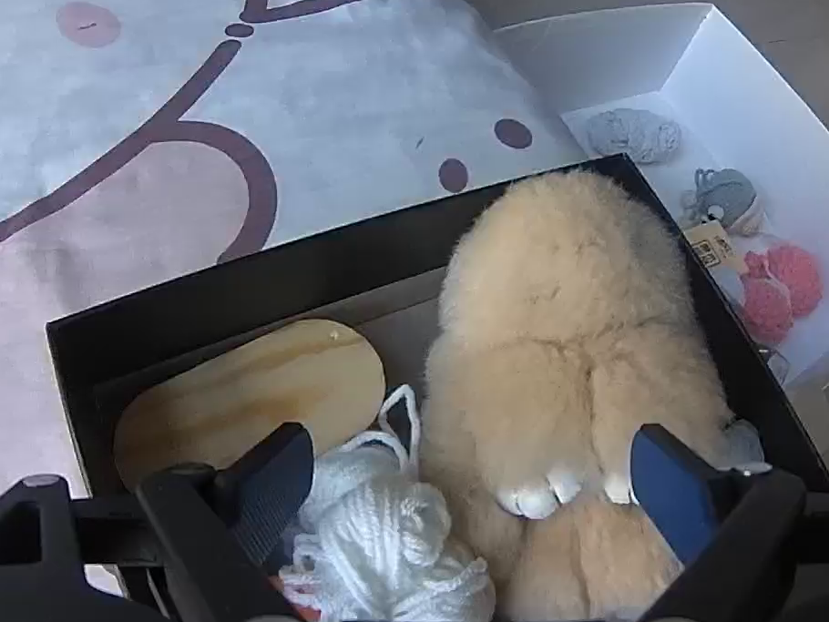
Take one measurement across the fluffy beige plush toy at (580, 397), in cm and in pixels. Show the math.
Physical span ≈ 9.1 cm
Opposite edges: (424, 459), (708, 348)
Apparent span = √((708 - 424)² + (459 - 348)²) = 305 px
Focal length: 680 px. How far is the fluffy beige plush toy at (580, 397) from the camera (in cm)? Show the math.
Depth = focal length × physical span / apparent span = 680 × 9.1 / 305 = 20.3 cm
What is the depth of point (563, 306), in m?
0.20
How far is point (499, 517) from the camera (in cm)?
18.9
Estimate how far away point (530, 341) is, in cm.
19.5
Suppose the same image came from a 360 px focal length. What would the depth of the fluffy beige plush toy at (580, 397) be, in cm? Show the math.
Depth = focal length × physical span / apparent span = 360 × 9.1 / 305 = 10.7 cm
